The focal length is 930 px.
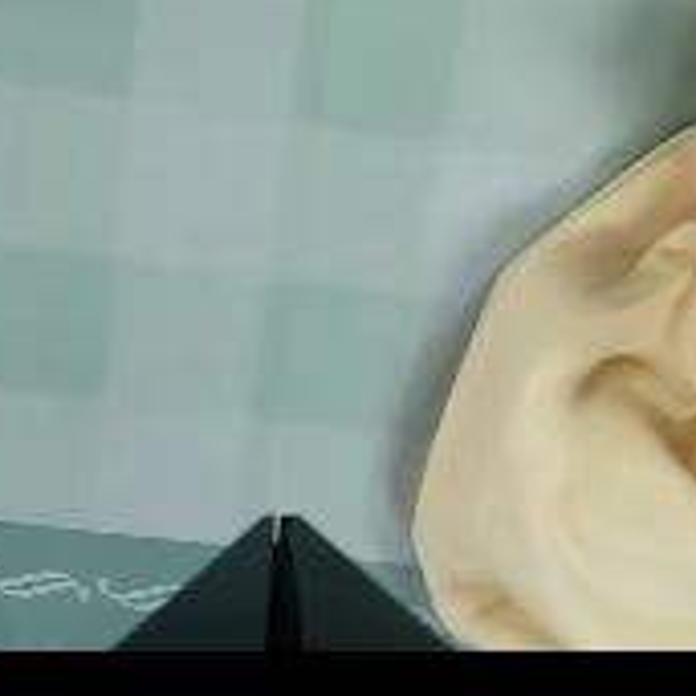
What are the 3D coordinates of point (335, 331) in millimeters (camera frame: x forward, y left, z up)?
(261, 3, 5)

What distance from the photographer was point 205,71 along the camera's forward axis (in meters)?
0.235

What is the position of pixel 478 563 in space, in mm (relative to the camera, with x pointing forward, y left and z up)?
(276, -38, -63)

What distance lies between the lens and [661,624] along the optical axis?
27.5cm

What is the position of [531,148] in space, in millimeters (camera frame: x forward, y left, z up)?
(251, -48, 53)

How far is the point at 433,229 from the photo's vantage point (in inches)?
10.04

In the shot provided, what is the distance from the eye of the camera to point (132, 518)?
0.272 meters

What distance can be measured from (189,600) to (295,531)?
4.1cm

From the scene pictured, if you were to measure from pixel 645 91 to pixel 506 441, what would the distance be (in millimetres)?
98

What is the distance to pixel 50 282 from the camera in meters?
0.247

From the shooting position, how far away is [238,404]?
0.868 ft

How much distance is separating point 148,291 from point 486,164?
96mm

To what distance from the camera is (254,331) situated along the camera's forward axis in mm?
258

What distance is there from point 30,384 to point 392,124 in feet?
0.400

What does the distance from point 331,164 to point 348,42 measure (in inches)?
1.20

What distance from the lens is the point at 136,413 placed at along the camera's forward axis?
262 mm

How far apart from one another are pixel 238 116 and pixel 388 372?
0.270 feet

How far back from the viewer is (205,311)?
0.255 meters
